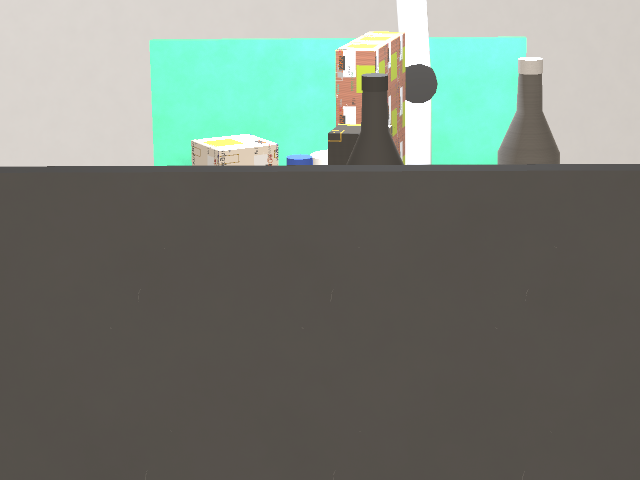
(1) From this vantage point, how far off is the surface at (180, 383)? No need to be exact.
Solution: 105cm
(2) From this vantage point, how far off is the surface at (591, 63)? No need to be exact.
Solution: 602cm
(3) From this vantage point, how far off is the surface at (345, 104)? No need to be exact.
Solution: 222cm
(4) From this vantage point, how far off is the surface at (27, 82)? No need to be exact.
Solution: 547cm
